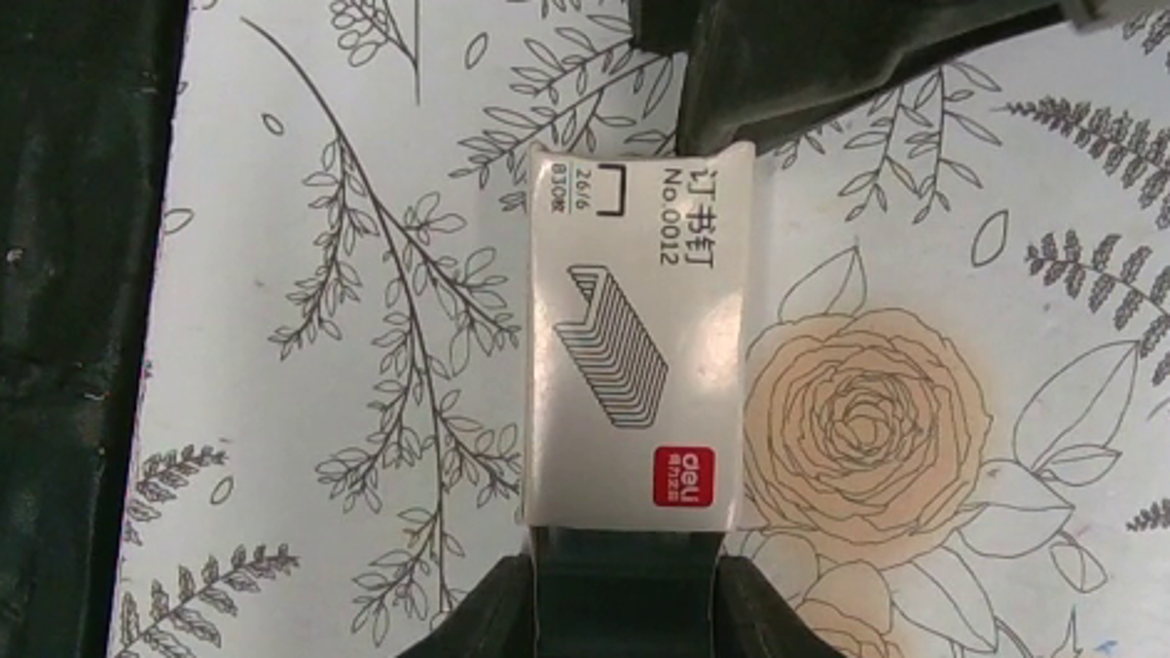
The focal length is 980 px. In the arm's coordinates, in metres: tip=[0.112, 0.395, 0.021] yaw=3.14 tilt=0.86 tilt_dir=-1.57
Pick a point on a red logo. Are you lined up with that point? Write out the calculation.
Red logo: at (681, 468)
Spot straight below the gripper: (627, 578)
Error right in the picture ≈ 0.007 m
Error up in the picture ≈ 0.017 m
Picture right, in the arm's axes = (cos(yaw), sin(yaw)) = (cos(3.14), sin(3.14)) = (-1.000, 0.002)
Picture up, in the arm's axes = (-sin(yaw), cos(yaw)) = (-0.002, -1.000)
Move = error right × picture right + error up × picture up = 0.007 × (-1.000, 0.002) + 0.017 × (-0.002, -1.000) = (-0.007, -0.017) m
New position = tip + move = (0.112, 0.395) + (-0.007, -0.017) = (0.105, 0.378) m
Length of the move = √((-0.007)² + (-0.017)²) = 0.018 m
Lined up (within 0.02 m)? 0.018 < 0.02, so yes
